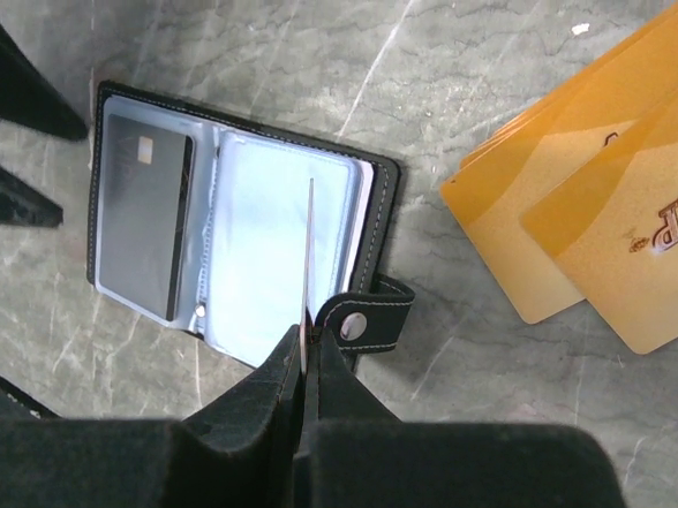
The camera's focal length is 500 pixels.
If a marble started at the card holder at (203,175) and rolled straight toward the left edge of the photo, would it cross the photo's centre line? no
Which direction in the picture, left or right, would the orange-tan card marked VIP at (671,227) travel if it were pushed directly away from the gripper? right
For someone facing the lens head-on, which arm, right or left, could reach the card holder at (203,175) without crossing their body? right
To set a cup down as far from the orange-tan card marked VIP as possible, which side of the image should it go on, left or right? left
